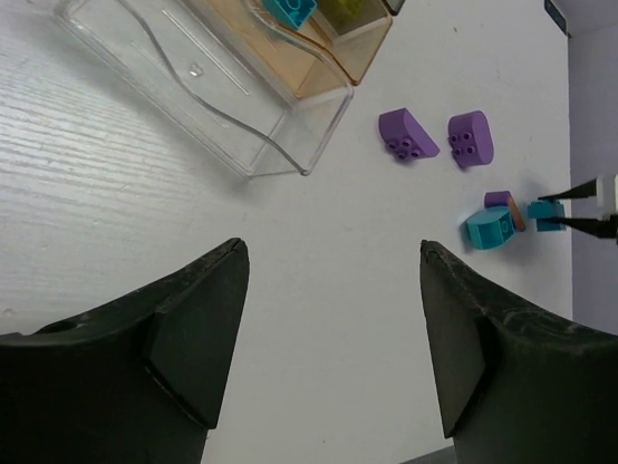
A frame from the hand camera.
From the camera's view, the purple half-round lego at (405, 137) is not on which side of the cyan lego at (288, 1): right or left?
left
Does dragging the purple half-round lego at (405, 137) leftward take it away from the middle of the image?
no
